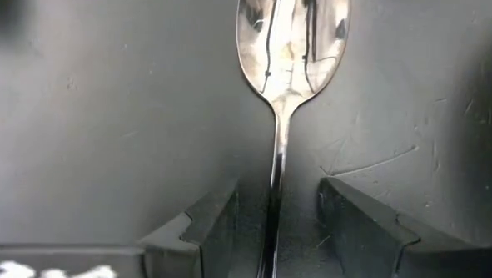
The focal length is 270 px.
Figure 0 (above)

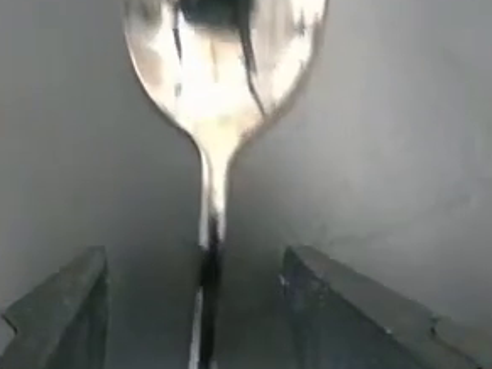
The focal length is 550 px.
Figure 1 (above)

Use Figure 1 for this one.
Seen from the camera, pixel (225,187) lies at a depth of 12.7 cm.
